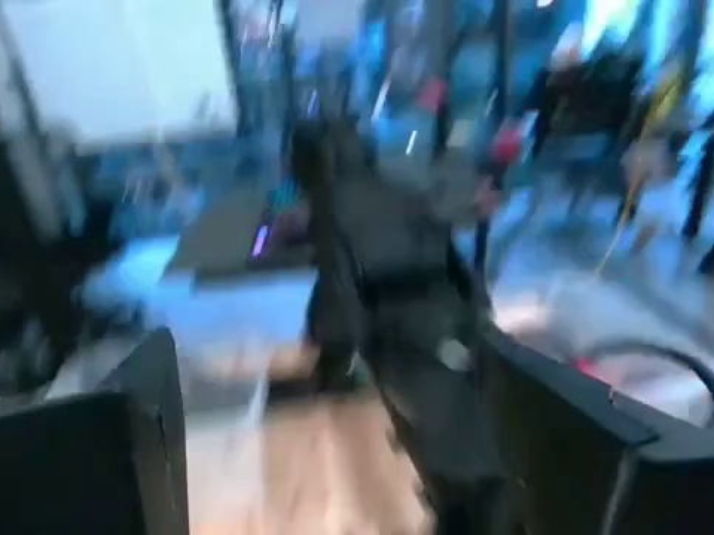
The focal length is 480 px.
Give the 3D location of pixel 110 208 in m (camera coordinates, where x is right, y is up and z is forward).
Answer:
(-1.478, 0.353, 2.838)

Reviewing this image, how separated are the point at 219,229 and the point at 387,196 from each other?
39.74 inches

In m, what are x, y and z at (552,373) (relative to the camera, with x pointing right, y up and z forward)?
(0.033, -0.018, 0.083)

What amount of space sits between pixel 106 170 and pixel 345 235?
3.15m

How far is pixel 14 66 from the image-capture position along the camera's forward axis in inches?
104.16

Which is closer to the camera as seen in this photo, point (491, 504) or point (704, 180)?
point (491, 504)

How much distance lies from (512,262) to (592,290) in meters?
0.50

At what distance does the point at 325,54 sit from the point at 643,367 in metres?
2.86

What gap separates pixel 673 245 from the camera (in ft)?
9.80

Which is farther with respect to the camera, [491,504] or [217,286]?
[217,286]

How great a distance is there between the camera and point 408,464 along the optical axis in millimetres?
610

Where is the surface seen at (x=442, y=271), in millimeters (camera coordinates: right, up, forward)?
(52, -2, 297)

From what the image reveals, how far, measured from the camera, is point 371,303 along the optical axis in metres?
0.29

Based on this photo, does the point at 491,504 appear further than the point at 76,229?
No

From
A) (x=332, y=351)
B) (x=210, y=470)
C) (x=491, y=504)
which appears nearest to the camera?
(x=491, y=504)

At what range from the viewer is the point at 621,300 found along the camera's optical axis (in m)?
2.50

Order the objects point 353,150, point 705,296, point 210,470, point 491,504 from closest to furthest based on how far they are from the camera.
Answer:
point 491,504, point 353,150, point 210,470, point 705,296

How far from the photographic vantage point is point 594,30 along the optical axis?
280.2cm

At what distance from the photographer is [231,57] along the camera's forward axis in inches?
113.98

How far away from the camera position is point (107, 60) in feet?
9.00

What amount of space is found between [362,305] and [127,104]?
309.4 cm

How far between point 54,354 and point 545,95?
2.16m

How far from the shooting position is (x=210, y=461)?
637mm
